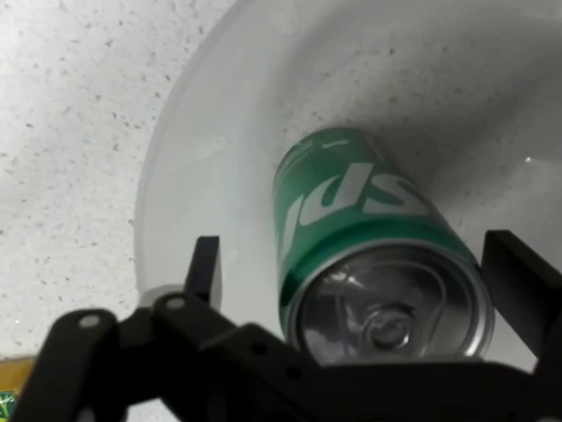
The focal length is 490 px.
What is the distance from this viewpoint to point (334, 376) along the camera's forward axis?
8.6cm

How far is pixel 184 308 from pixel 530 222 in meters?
0.181

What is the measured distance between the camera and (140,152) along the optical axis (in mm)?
209

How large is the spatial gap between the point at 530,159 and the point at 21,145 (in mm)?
221

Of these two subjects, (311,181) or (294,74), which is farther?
(294,74)

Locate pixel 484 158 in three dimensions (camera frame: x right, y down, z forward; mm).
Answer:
(88, -23, 218)

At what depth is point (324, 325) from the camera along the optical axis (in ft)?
0.422

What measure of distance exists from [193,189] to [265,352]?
135mm

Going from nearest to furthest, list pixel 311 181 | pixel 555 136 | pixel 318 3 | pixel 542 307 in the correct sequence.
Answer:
1. pixel 542 307
2. pixel 311 181
3. pixel 318 3
4. pixel 555 136

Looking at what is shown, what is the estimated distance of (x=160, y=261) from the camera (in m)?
0.228

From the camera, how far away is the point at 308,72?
0.659 feet

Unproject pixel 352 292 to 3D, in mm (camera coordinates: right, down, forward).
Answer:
(18, 21, 126)

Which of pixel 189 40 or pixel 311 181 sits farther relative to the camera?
pixel 189 40

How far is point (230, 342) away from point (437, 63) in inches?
6.12

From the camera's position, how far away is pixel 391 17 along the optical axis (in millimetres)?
195

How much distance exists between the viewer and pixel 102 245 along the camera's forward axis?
0.224 metres

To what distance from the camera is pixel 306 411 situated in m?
0.076

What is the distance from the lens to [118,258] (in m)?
0.227

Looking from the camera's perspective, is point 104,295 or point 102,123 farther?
point 104,295

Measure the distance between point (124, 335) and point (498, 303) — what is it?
0.111 meters

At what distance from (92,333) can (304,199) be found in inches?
2.99

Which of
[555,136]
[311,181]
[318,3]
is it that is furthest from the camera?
[555,136]

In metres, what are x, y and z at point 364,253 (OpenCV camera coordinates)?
(0.020, 0.011, 0.123)
